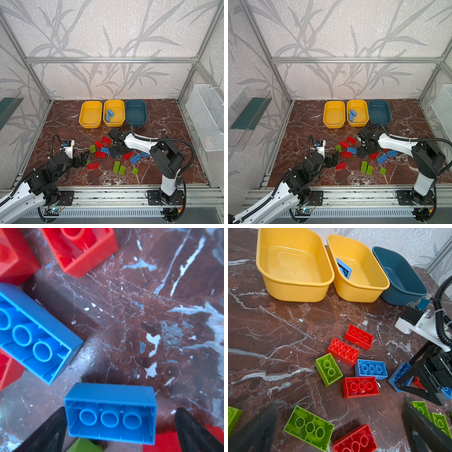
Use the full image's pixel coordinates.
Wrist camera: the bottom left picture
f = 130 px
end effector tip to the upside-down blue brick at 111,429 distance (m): 0.013
